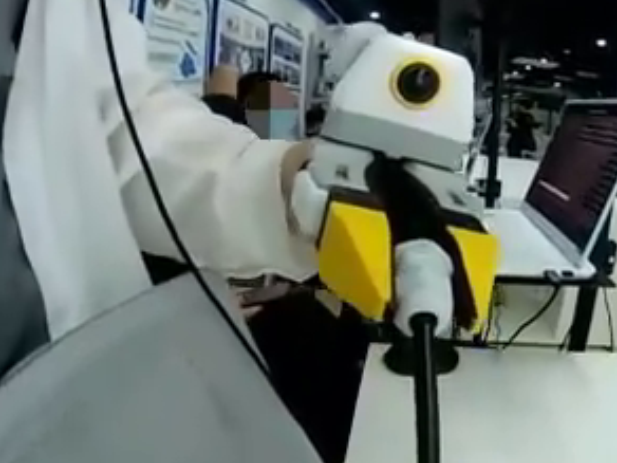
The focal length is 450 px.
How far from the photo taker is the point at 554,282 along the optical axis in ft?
1.592

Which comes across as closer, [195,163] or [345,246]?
[345,246]

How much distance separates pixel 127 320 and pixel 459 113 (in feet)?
0.757

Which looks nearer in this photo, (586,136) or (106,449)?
(106,449)

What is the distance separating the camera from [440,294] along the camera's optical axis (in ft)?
0.411

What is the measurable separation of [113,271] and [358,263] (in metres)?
0.224

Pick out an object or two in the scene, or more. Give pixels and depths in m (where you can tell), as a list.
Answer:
- gland (421, 284): 0.128 m
- taut cable (427, 426)

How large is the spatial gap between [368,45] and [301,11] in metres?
4.144

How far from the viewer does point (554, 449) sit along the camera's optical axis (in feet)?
1.230

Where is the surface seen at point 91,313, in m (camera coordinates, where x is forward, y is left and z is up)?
(0.269, 0.147, -0.045)

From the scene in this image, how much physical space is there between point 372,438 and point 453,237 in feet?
1.161

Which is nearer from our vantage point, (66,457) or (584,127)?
(66,457)

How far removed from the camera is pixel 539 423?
1.375ft

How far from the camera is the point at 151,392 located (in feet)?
0.861

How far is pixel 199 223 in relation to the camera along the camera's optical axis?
0.337 metres

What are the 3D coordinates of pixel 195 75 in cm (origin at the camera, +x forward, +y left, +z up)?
(239.9, 68.3, 89.7)

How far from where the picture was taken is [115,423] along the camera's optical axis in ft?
0.756

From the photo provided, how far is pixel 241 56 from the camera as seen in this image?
2906 millimetres
